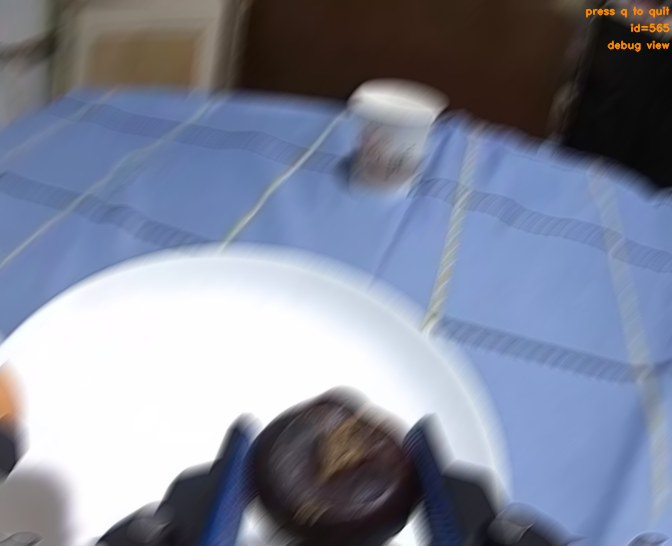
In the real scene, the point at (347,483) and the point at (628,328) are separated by 31.1 cm, point to point.
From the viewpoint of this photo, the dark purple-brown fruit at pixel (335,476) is 9.8 cm away.
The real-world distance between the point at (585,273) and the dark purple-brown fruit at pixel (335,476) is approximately 33.6 cm.
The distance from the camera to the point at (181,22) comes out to 113.1 cm.
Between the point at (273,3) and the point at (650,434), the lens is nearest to the point at (650,434).
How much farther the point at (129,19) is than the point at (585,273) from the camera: 79.2 cm.
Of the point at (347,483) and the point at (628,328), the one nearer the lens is the point at (347,483).
